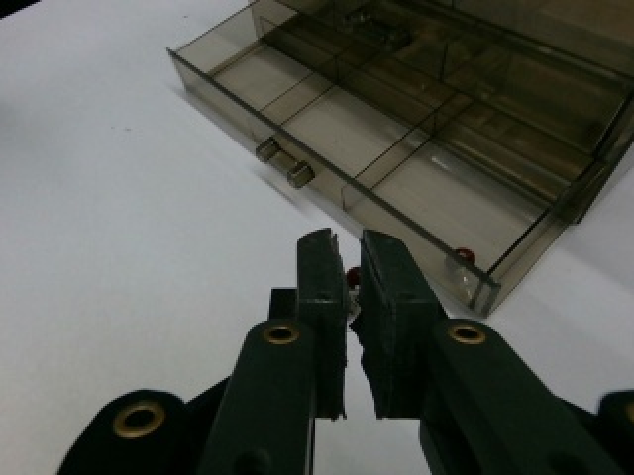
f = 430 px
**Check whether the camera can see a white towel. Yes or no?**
no

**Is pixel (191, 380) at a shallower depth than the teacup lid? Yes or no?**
The camera can't see the teacup lid from here.

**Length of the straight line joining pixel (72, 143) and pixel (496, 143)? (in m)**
about 0.246 m

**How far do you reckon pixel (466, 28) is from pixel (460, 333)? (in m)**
about 0.148 m

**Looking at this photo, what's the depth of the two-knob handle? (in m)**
about 0.213 m

